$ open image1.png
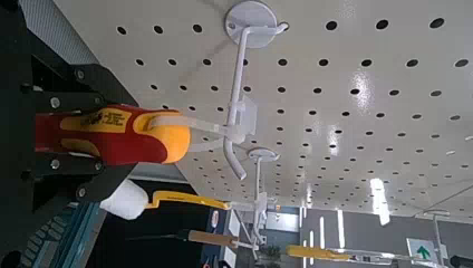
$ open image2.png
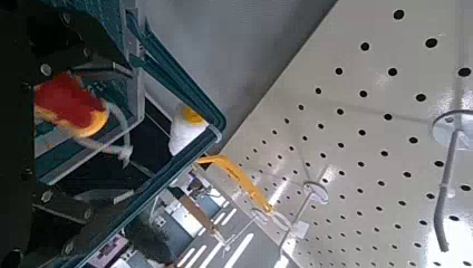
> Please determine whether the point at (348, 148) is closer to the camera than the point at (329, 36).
no
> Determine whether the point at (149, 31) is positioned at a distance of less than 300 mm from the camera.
yes
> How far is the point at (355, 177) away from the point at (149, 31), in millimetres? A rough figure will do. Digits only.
253
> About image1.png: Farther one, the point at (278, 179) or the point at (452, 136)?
point at (278, 179)
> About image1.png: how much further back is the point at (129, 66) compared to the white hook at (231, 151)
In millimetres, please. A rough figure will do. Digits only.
92
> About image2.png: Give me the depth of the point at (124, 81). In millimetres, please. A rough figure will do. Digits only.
283
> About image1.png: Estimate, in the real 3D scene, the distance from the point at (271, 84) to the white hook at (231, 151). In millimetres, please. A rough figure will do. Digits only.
104
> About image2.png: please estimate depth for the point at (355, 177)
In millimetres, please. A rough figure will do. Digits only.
268
